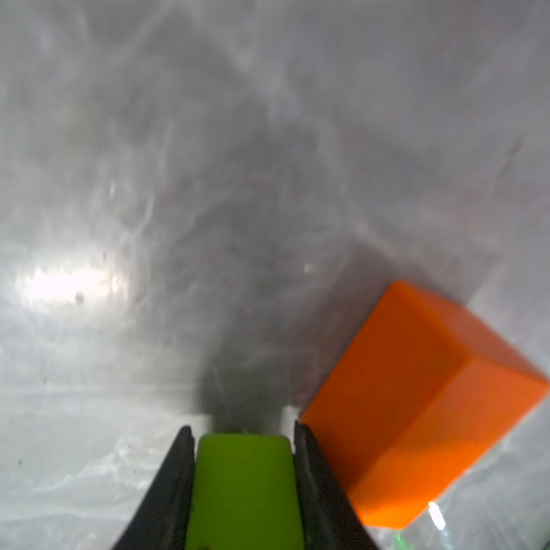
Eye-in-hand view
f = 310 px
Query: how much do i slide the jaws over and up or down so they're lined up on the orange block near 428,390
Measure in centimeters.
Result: right by 4.3 centimetres; up by 3.6 centimetres
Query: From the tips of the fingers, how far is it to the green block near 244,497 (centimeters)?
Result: around 2.2 centimetres
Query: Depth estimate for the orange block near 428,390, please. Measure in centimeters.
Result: around 6.7 centimetres
